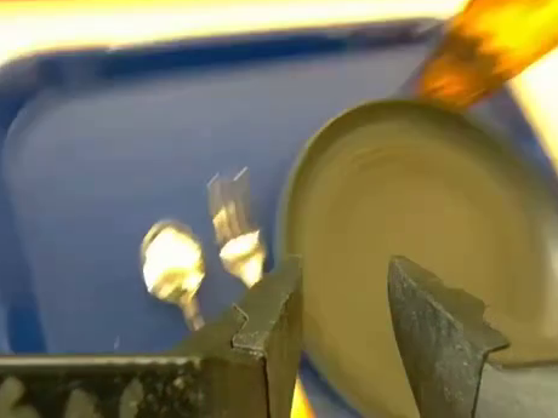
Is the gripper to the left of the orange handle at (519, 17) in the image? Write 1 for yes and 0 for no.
1

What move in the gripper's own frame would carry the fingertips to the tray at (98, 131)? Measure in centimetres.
16.3 centimetres to the left, 0.9 centimetres up, 18.4 centimetres forward

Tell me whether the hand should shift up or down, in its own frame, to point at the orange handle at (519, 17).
up

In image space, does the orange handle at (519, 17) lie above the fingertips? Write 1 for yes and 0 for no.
1

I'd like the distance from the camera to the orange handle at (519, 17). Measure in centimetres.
roughly 28.3 centimetres

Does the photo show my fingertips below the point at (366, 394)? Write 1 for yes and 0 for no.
0

